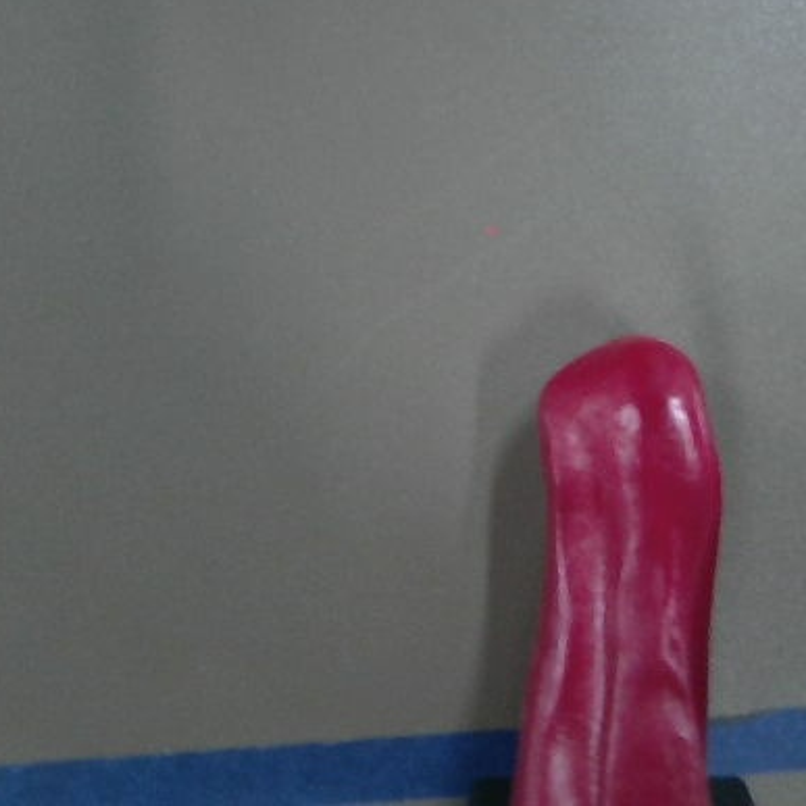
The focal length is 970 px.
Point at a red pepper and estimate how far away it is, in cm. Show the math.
Location: (615, 702)
Edges: (548, 570), (713, 576)
Size in pixels = sqrt((713 - 548)^2 + (576 - 570)^2) = 165 px
Real size: about 2.4 cm
Depth = focal length * real size / size in pixels = 970 * 2.4 / 165 = 14.1 cm
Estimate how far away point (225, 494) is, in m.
0.16
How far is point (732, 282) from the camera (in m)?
0.17
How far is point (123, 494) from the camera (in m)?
0.16
